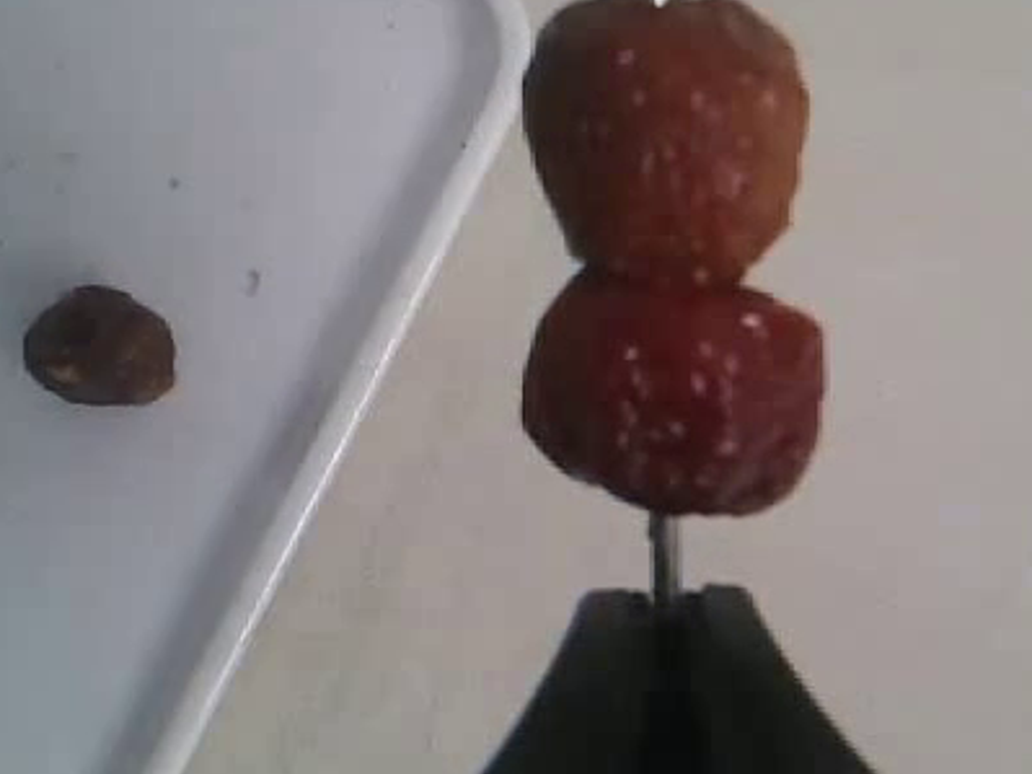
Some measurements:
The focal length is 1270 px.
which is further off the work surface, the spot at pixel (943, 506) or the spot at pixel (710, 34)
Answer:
The spot at pixel (710, 34)
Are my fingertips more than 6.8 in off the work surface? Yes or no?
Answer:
No
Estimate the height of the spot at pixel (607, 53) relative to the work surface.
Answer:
6.2 in
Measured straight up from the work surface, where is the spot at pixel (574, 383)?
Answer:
5.9 in
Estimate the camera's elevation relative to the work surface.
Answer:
9.6 in
